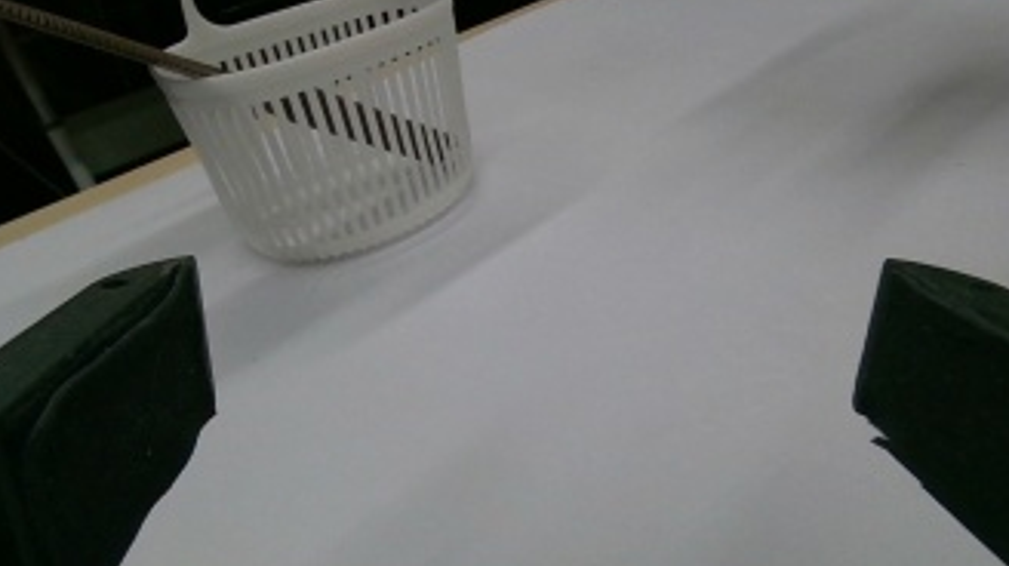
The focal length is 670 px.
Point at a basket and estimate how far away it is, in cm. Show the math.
Position in the image: (324, 127)
Opposite edges: (167, 99), (457, 64)
Apparent span = √((457 - 167)² + (99 - 64)²) = 292 px
Physical span ≈ 12.7 cm
Distance from the camera = focal length × physical span / apparent span = 670 × 12.7 / 292 = 29.1 cm
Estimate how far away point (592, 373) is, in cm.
22.9
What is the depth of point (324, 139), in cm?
28.2
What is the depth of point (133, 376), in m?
0.074
